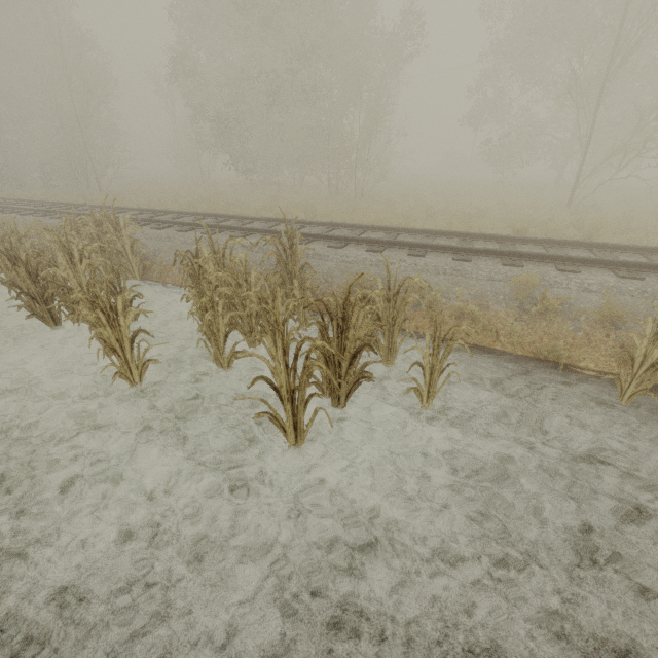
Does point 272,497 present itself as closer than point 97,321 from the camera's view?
Yes

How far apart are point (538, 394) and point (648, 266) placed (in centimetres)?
430

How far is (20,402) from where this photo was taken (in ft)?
15.0

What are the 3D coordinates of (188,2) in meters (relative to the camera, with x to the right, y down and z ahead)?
(-9.14, -21.27, 21.44)

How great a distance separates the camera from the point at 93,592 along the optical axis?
2.57 m

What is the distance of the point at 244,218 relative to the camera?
11.1 meters

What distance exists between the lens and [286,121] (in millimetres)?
21359

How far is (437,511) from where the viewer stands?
312 cm

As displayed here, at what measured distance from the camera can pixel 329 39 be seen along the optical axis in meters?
16.9

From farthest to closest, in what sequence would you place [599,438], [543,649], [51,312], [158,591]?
1. [51,312]
2. [599,438]
3. [158,591]
4. [543,649]

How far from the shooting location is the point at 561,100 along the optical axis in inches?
757

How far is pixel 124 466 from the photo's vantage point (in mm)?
3619

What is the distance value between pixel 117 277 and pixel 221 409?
3385mm

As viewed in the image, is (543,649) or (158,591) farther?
(158,591)

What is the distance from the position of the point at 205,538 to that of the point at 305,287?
3.97 meters

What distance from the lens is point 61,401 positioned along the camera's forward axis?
459 cm

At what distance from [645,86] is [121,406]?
30.2 metres

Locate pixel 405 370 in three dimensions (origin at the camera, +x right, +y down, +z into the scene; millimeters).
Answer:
(1179, 641, 5062)

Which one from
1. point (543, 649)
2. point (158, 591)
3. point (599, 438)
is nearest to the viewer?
point (543, 649)

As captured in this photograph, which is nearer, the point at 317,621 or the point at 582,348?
the point at 317,621

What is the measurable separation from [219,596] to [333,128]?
18680mm
